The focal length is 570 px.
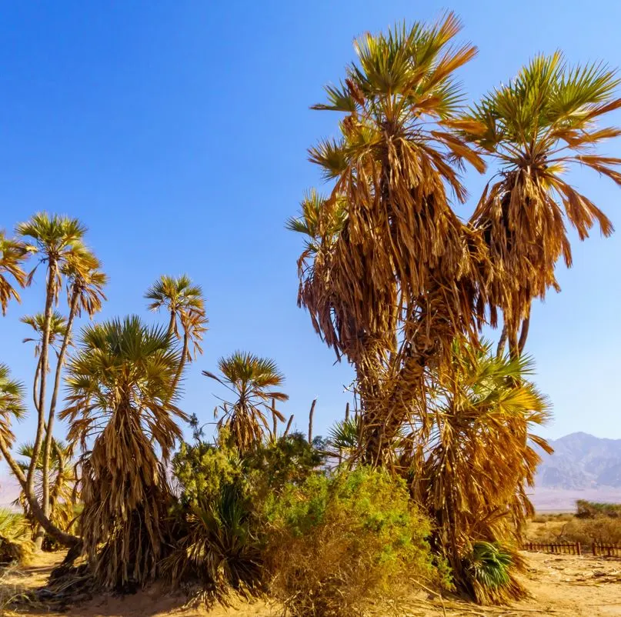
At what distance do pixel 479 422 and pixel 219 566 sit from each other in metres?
5.46

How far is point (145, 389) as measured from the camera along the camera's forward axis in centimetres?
1115

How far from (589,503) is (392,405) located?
20404 millimetres

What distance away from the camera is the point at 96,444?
10734mm

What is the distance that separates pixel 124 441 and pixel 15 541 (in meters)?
7.41

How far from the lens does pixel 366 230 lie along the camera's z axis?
440 inches

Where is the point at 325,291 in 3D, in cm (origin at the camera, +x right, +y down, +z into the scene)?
(35, -39, 1277)

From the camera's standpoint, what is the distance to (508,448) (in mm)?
10898

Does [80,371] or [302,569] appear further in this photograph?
[80,371]

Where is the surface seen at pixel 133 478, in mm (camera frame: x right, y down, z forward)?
(-3306, 3169, 10633)

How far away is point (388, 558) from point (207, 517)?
4.33m

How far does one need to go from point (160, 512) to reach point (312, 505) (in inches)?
192

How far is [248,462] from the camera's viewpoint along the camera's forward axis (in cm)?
1098

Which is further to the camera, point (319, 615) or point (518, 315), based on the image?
point (518, 315)

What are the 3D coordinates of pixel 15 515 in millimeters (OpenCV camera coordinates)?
(-8256, 5794, 15906)

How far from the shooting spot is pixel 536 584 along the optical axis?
471 inches

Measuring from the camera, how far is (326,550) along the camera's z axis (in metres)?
7.25

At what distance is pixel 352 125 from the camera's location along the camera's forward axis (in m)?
11.6

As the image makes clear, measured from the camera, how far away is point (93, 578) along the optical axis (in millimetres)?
10586

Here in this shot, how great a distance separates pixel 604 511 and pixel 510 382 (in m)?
17.2

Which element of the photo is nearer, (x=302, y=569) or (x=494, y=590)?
(x=302, y=569)
